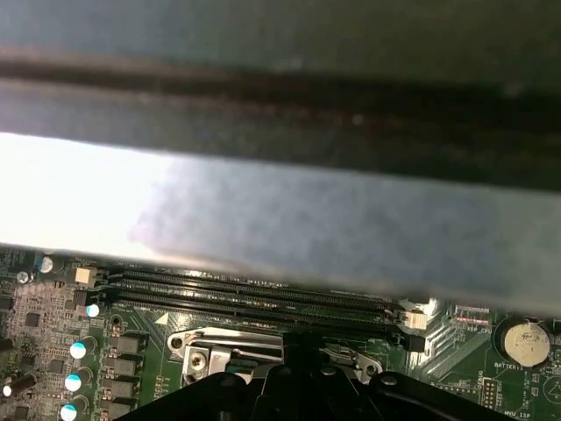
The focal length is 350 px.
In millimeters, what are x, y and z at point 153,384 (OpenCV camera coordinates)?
(-62, 83, 170)

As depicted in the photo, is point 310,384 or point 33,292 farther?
point 33,292

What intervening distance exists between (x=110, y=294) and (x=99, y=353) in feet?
0.10

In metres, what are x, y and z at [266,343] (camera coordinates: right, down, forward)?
(-0.006, 0.061, 0.166)

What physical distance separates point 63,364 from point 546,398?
0.23 m

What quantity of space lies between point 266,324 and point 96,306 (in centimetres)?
8.3

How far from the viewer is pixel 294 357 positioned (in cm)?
12.8

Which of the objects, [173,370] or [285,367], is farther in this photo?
[173,370]

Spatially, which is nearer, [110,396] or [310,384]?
[310,384]

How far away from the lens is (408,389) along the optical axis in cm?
10.5

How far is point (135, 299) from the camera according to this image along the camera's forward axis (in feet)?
0.57

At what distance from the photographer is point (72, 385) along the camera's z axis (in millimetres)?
164

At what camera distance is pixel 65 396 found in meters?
0.17

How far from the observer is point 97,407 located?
17.0 cm

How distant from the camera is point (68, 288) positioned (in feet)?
0.58

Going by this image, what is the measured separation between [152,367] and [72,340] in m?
0.04

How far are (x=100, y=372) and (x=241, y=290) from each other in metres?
0.08

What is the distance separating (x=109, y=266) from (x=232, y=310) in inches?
2.52

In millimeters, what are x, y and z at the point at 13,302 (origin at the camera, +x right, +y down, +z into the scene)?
(-137, 45, 177)

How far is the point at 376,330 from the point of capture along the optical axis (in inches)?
6.49

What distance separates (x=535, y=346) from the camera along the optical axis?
0.516ft
